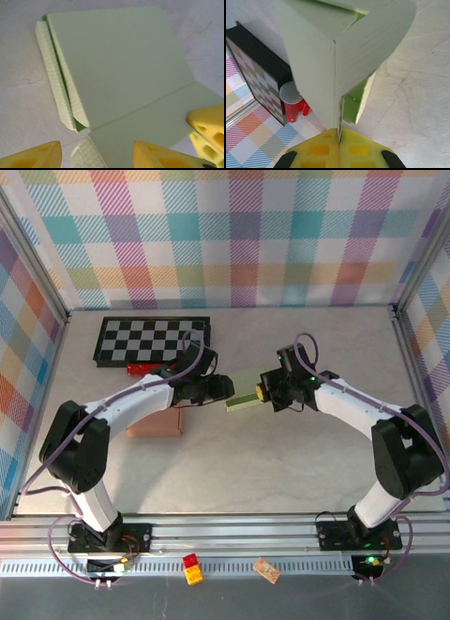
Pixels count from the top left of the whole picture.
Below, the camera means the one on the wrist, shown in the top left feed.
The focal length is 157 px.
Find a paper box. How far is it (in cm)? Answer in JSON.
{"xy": [118, 61], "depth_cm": 14.5}
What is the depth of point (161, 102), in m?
0.149
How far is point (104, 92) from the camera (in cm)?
13.1
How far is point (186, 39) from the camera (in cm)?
28.6
